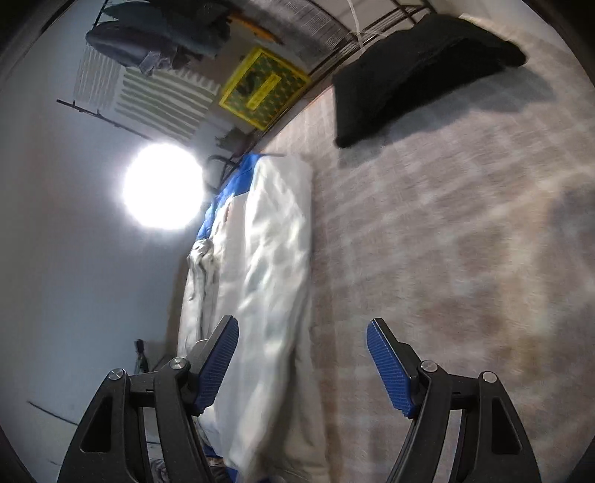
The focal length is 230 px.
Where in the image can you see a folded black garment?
(416,70)

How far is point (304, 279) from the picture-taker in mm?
231

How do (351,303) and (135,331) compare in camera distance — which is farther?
(135,331)

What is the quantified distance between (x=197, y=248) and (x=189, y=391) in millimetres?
517

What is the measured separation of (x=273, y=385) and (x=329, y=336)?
8.2 cm

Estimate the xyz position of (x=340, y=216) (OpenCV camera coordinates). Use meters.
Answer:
(0.044, -0.044, 0.236)

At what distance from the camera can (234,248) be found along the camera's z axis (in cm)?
43.6

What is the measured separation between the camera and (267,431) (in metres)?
0.18

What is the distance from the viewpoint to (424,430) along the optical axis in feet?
0.14

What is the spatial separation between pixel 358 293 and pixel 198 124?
1.14 metres

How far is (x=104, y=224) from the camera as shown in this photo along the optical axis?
2125 millimetres

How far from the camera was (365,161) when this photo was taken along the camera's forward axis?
0.23 m

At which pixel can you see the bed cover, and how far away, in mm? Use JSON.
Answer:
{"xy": [446, 230], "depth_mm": 142}

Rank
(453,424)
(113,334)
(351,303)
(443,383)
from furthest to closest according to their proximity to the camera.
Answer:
(113,334)
(351,303)
(453,424)
(443,383)

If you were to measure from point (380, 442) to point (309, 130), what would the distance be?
44.5 cm

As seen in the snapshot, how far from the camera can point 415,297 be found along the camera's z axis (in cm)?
14.6

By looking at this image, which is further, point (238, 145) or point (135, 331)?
point (135, 331)

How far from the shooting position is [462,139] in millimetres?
144

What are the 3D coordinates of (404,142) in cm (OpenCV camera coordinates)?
(10.9, -12.0, 19.6)
